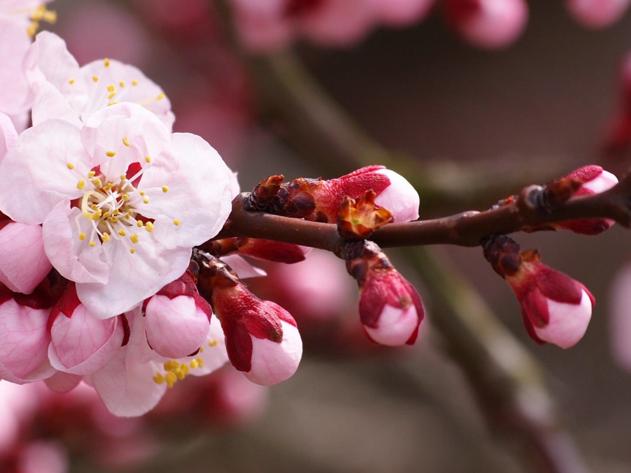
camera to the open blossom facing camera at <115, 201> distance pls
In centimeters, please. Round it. 14 cm
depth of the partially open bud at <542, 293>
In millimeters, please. 131 mm
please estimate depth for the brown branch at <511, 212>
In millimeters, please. 127 mm
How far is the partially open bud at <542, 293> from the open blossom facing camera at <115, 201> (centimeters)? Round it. 5 cm
